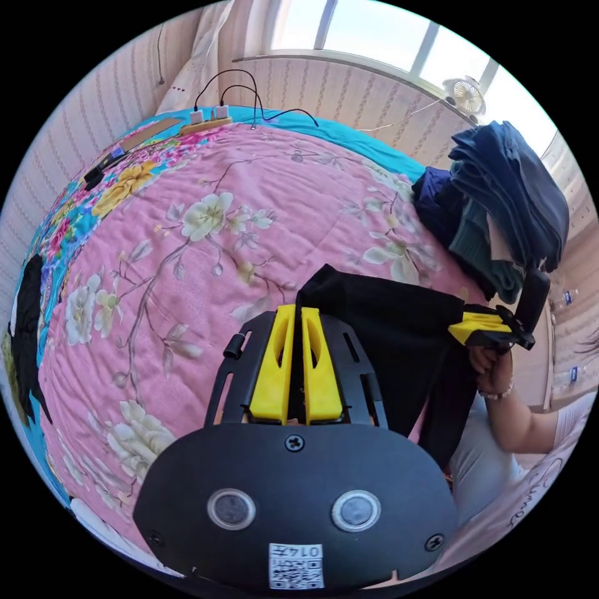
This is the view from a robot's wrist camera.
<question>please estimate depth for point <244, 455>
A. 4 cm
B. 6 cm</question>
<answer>A.</answer>
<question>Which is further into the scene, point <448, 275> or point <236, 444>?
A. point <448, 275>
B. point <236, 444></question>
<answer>A.</answer>
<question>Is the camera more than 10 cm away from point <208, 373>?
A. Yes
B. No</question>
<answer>A.</answer>
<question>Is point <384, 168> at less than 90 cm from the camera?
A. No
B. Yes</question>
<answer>B.</answer>
